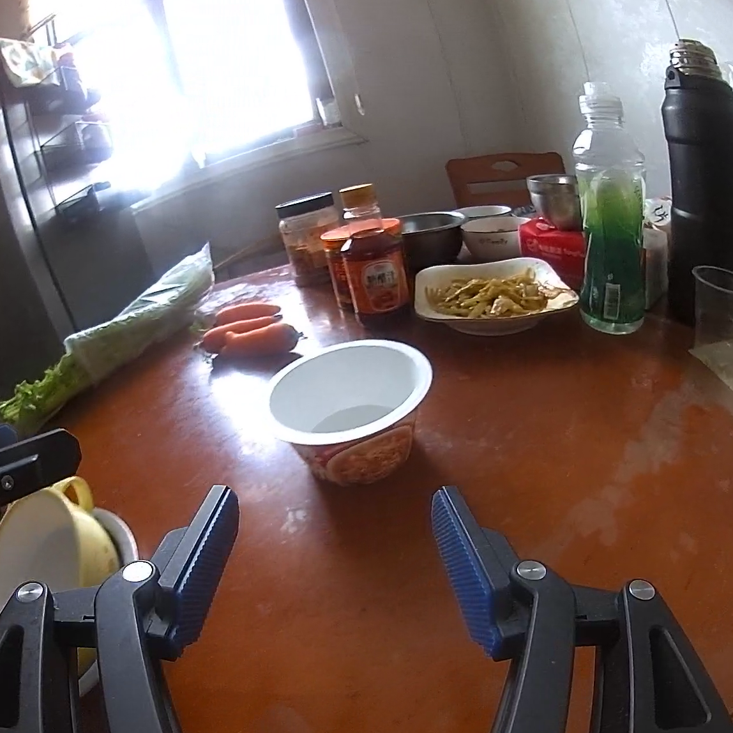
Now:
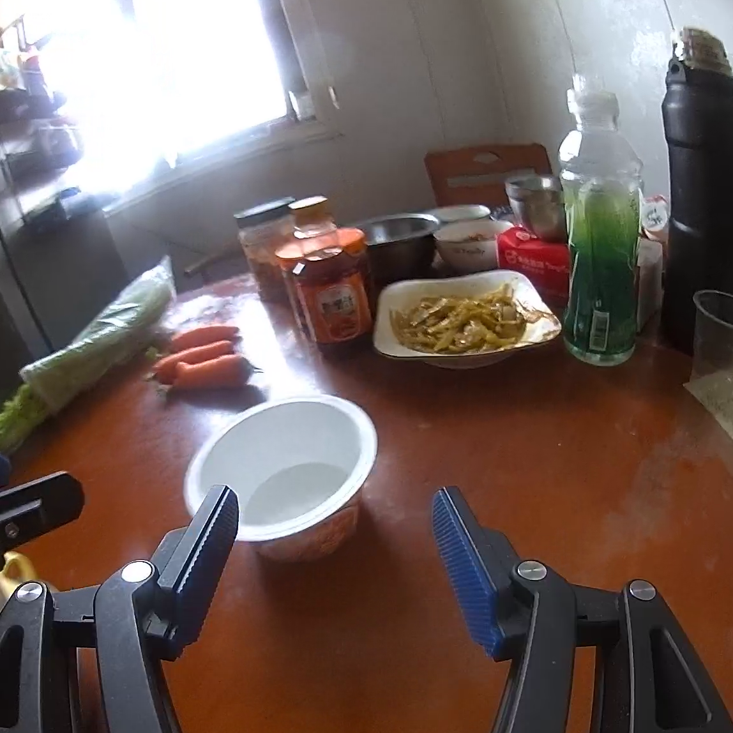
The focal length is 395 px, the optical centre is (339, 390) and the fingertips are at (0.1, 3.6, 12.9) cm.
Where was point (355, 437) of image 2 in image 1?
[411, 374]
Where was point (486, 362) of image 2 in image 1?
[513, 330]
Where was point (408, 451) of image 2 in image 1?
[450, 397]
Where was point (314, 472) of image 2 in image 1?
[367, 411]
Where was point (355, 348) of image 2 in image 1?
[393, 321]
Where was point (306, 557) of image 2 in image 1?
[364, 480]
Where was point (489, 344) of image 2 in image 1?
[516, 313]
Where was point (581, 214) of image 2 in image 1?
[594, 201]
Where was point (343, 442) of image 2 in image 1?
[396, 380]
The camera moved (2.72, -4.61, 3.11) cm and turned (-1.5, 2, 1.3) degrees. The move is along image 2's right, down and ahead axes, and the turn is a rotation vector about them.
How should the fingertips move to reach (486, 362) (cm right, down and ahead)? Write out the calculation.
In image 1: (513, 330)
Lens distortion: too large to triangulate
Depth by eye ≈ 31.3 cm
Right of the camera ≈ 12.2 cm
Down from the camera ≈ -2.3 cm
From the fingertips = (right, down, depth) - fingertips = (12.2, -2.3, 31.3) - (0.1, 3.6, 12.9) = (12.1, -5.9, 18.4) cm
Between the fingers? no
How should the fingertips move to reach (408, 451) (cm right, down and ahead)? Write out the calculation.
In image 1: (450, 397)
Lens distortion: small
Corrected for the turn = (450, 397) rotated by (1.5, -2, -1.3) degrees = (435, 384)
Parallax in y = 384 - 451 = -67 px
Pixels from centre = 384 - 390 = -6 px
Depth = (focal length * move down - pixels from centre * move ahead) / parallax = (395 * (-4.61) - (-6) * 3.11) / (-67) = (-1820.95 - (-18.66)) / (-67) = -1802.29 / (-67) = 26.9 cm
Right of the camera ≈ 4.8 cm
Down from the camera ≈ 4.3 cm
From the fingertips = (right, down, depth) - fingertips = (4.8, 4.3, 26.9) - (0.1, 3.6, 12.9) = (4.7, 0.7, 14.0) cm
Between the fingers? no
